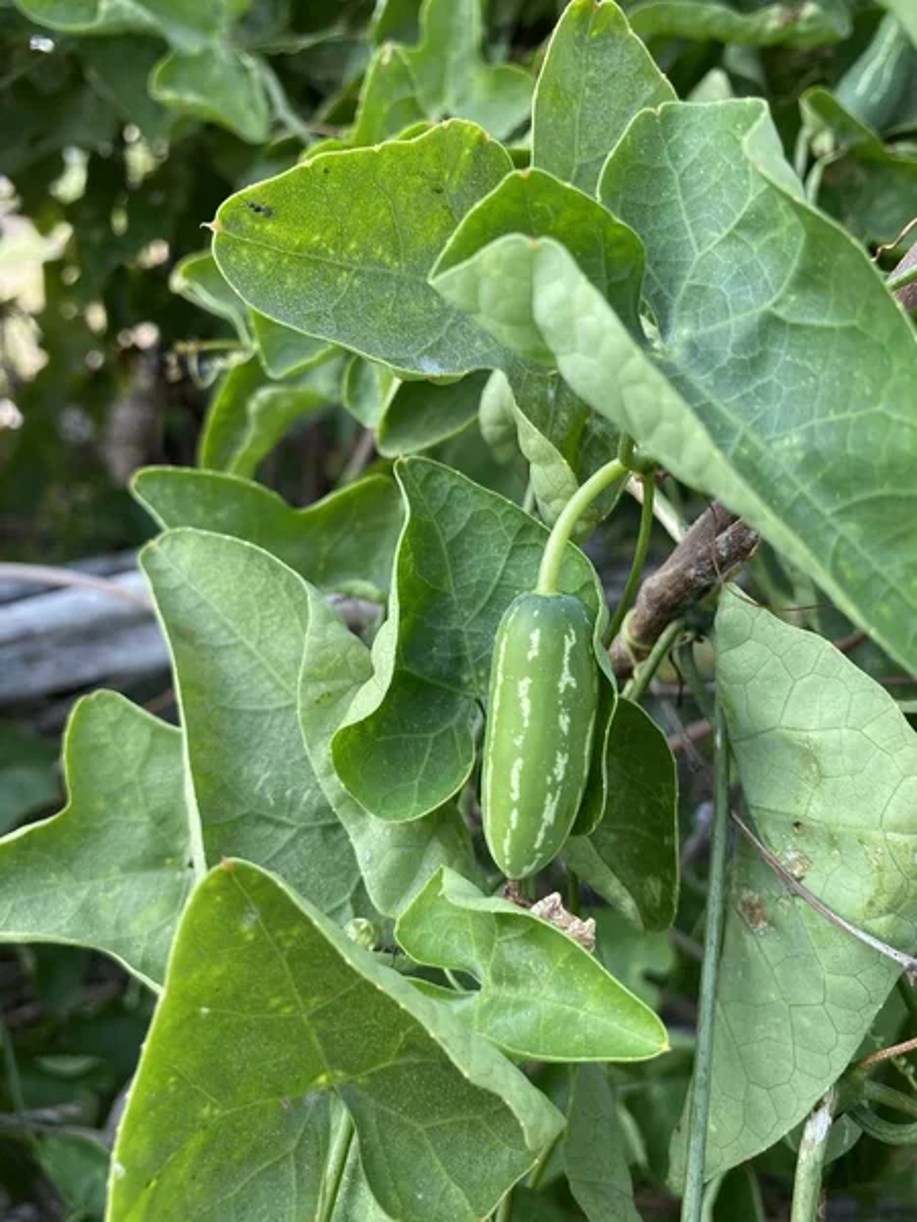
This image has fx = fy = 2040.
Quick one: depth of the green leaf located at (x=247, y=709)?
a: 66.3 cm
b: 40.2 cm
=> b: 40.2 cm
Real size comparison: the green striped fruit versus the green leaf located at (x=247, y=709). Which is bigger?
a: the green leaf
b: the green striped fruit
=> a: the green leaf
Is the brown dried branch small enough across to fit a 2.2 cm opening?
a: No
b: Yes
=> b: Yes
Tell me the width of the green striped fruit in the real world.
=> 1.7 cm
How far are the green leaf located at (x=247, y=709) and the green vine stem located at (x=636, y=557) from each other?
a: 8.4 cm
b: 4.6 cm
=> a: 8.4 cm
